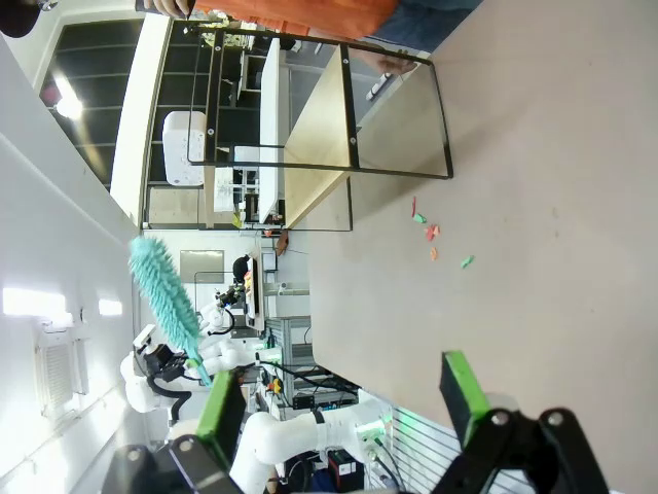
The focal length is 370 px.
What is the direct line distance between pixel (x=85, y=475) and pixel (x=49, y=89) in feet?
Somewhere around 18.2 ft.

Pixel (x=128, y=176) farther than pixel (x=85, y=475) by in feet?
Just about 8.3 ft.

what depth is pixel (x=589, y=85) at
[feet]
0.9 ft.

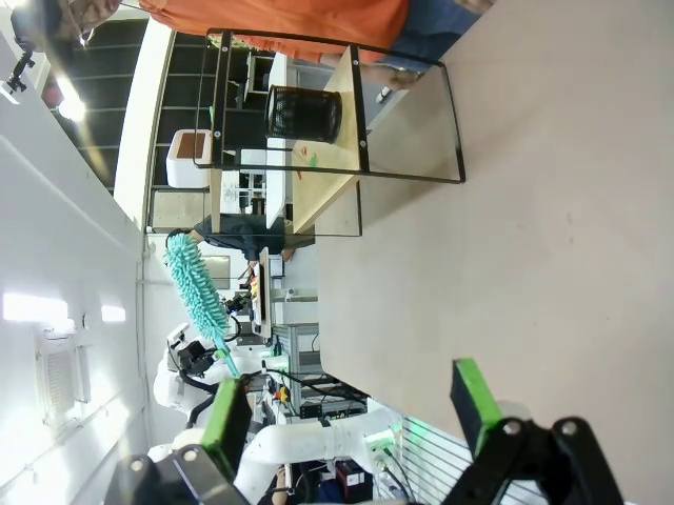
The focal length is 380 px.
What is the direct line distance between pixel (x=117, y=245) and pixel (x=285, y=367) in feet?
Somewhere around 10.4 ft.

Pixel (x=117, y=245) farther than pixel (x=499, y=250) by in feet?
Just about 12.3 ft.

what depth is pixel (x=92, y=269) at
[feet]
11.0 ft.

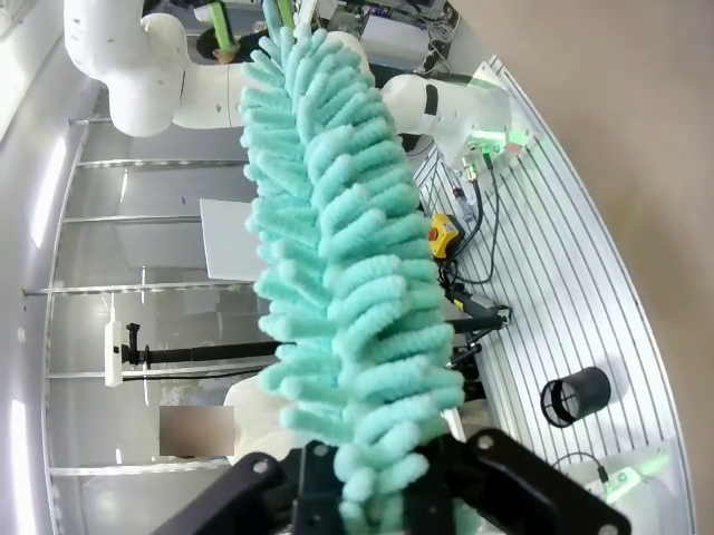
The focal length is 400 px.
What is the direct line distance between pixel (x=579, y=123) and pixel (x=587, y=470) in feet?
Somewhere around 1.9 ft.

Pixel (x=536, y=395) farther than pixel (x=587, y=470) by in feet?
Just about 0.4 ft.

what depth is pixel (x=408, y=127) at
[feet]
2.3 ft.

